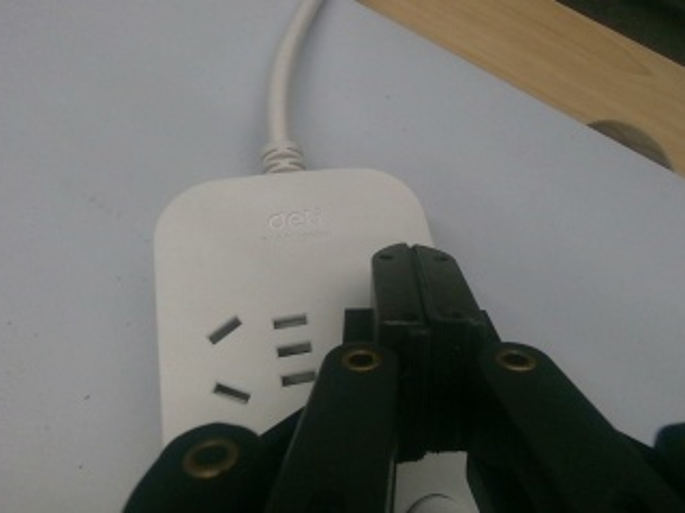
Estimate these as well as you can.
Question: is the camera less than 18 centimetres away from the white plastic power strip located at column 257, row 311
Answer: Yes.

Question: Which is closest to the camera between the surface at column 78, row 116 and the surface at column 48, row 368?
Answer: surface at column 48, row 368

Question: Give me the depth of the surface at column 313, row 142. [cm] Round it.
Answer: 16

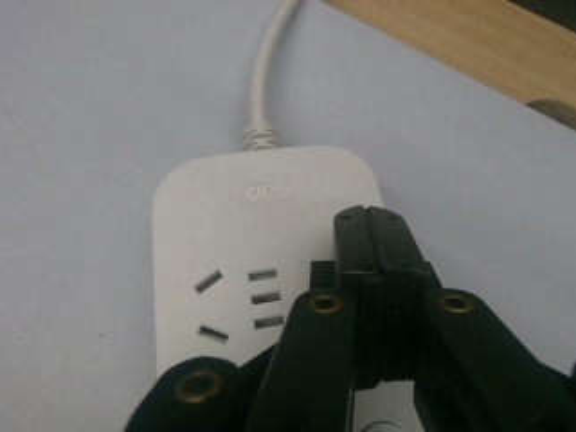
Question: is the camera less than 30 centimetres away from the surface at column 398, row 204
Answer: Yes.

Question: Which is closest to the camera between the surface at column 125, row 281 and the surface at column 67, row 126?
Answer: surface at column 125, row 281

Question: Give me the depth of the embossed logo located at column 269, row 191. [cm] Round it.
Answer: 12

